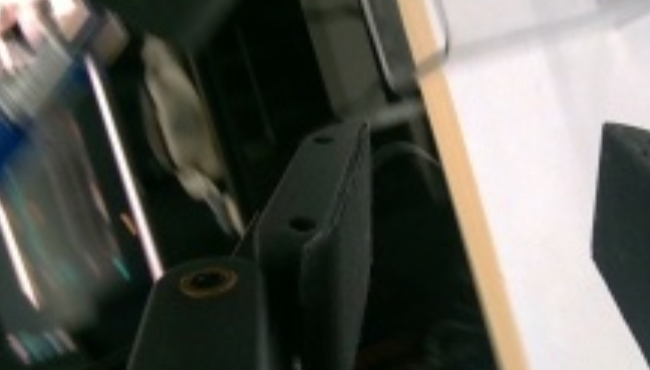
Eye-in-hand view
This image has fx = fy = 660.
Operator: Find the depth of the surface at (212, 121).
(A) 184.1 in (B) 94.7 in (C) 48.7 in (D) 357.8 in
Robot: (C) 48.7 in
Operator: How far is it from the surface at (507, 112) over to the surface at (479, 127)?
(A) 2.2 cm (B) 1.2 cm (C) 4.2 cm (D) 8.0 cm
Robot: (C) 4.2 cm
